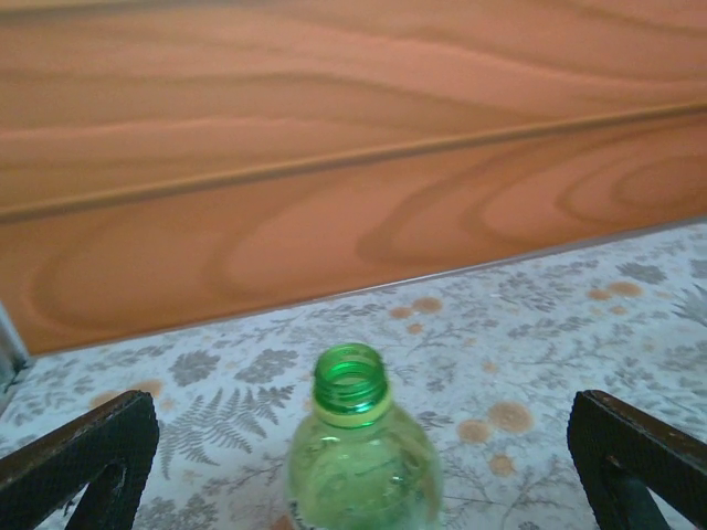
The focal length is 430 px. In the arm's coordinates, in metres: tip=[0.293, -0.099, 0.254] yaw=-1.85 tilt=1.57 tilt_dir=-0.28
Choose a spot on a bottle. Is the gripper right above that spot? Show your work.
Bottle: pixel (365, 472)
Where the gripper would land: below the picture
Error right in the picture ≈ -0.004 m
Error up in the picture ≈ 0.037 m
Picture right, in the arm's axes = (cos(yaw), sin(yaw)) = (cos(-1.85), sin(-1.85)) = (-0.276, -0.961)
Picture up, in the arm's axes = (-sin(yaw), cos(yaw)) = (0.961, -0.276)
Move = error right × picture right + error up × picture up = -0.004 × (-0.276, -0.961) + 0.037 × (0.961, -0.276) = (0.037, -0.006) m
Target = tip + move = (0.293, -0.099) + (0.037, -0.006) = (0.330, -0.105) m
Distance to move = √(0.037² + (-0.006)²) = 0.037 m
Lined up (within 0.02 m)? 0.037 ≥ 0.02, so no
